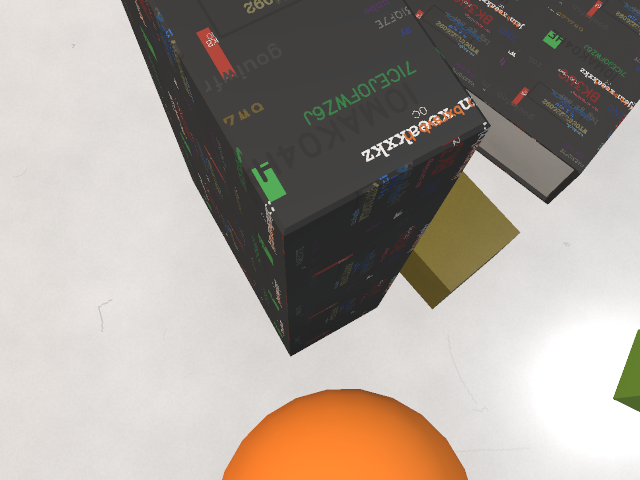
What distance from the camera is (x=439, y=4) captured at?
274 mm

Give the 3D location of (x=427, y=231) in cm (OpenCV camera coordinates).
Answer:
(3.9, -0.3, 25.0)

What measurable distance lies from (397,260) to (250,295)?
0.319 feet

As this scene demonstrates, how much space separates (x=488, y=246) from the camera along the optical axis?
0.249 metres

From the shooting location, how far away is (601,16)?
27.5 cm

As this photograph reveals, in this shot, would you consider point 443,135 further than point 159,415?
No

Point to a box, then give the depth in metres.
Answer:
(311, 141), 0.113 metres

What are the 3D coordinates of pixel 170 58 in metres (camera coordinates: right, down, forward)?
(-0.028, -0.034, 0.131)

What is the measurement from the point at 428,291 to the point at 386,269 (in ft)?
0.237

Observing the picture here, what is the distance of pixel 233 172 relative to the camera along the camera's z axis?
0.424ft

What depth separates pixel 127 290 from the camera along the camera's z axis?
0.275 meters

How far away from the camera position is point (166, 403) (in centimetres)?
26.3

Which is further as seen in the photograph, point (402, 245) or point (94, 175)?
point (94, 175)

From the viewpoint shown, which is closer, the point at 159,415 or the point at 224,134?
the point at 224,134

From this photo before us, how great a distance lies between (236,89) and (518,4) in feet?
0.648

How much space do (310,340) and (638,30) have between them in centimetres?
17.7

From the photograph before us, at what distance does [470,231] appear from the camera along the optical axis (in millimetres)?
250

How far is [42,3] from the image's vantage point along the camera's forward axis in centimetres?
30.9
